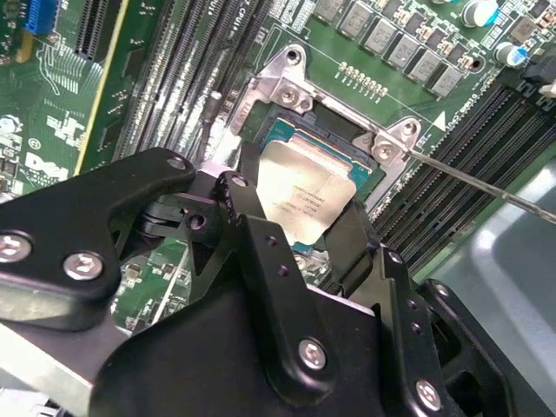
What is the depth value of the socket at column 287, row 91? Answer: Depth: 0.131 m.
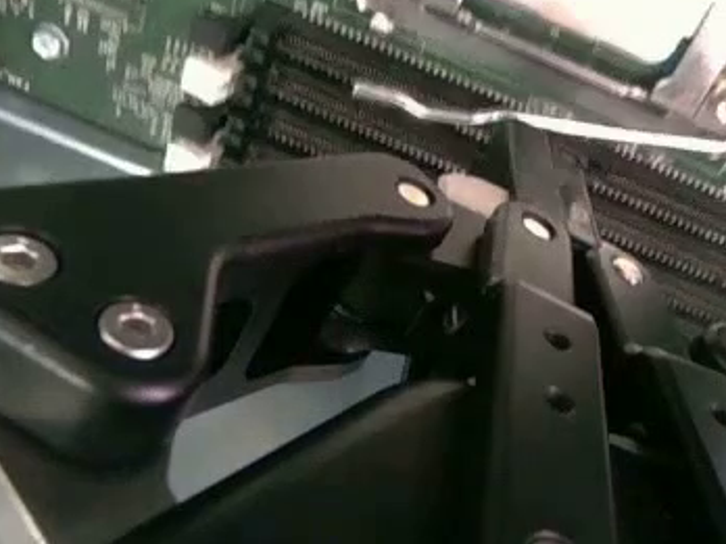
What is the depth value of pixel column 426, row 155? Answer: Depth: 0.177 m.
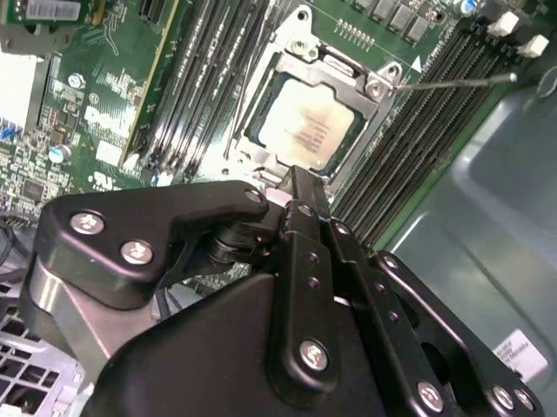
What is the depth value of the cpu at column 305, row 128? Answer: Depth: 0.192 m.
